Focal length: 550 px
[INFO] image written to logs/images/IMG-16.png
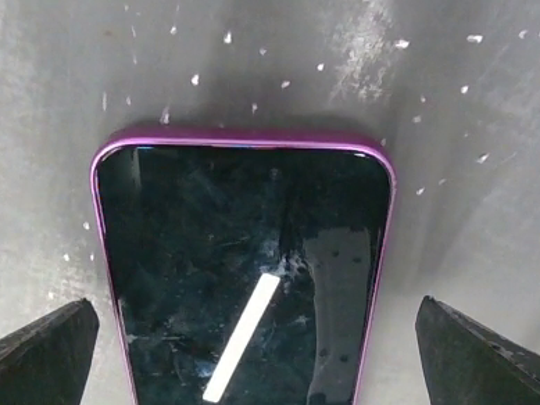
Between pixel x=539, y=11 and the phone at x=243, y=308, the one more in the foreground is pixel x=539, y=11.
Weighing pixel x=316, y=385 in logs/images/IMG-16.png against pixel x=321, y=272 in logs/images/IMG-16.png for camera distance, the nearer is pixel x=321, y=272 in logs/images/IMG-16.png.
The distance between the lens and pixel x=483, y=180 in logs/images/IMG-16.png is 138 mm.
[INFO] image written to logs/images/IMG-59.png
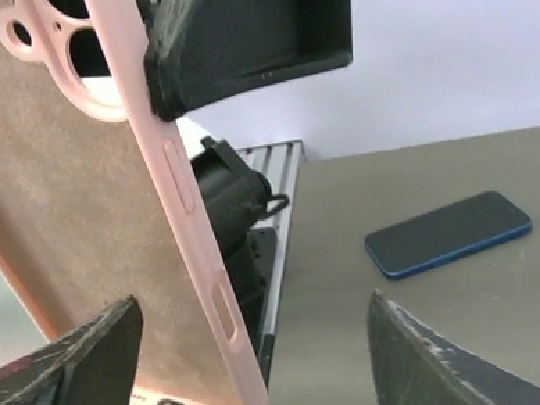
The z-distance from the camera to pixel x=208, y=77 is 116 mm.
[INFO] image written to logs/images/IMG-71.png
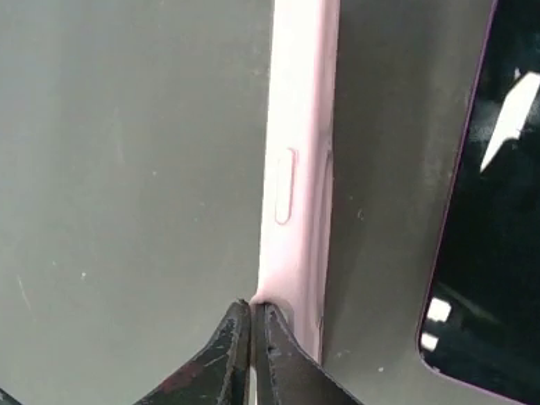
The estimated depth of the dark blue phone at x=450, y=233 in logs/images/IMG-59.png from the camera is 516 mm.
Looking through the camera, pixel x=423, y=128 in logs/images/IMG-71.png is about 181 mm away.
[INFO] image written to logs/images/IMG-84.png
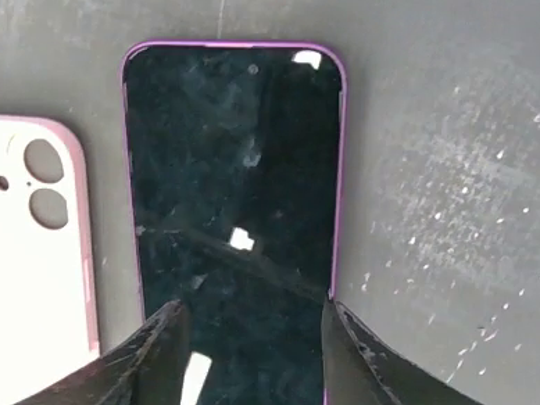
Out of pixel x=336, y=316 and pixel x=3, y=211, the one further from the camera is pixel x=3, y=211.
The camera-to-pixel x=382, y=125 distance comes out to 175 mm.
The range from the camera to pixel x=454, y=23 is 163 mm.
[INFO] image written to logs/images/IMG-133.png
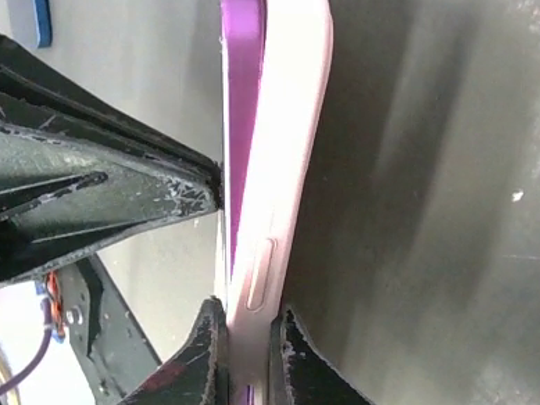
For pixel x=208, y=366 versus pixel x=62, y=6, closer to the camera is pixel x=208, y=366.
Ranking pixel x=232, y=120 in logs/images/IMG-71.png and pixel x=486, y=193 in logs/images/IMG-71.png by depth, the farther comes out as pixel x=232, y=120 in logs/images/IMG-71.png.
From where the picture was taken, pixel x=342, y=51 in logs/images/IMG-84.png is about 170 mm away.
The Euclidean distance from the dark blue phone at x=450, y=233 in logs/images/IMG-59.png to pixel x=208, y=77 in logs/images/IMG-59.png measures 443 mm.
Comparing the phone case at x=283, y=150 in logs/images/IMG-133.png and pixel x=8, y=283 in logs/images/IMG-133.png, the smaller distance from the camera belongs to the phone case at x=283, y=150 in logs/images/IMG-133.png.
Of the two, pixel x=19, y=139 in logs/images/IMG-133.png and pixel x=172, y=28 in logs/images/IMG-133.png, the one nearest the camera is pixel x=19, y=139 in logs/images/IMG-133.png.
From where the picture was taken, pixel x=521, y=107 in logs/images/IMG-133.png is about 108 mm away.
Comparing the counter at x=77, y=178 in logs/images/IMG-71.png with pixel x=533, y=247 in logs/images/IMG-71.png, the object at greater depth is the counter at x=77, y=178 in logs/images/IMG-71.png.
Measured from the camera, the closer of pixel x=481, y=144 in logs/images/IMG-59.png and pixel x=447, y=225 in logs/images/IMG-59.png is pixel x=447, y=225 in logs/images/IMG-59.png.
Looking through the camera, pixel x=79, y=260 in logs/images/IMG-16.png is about 149 mm away.
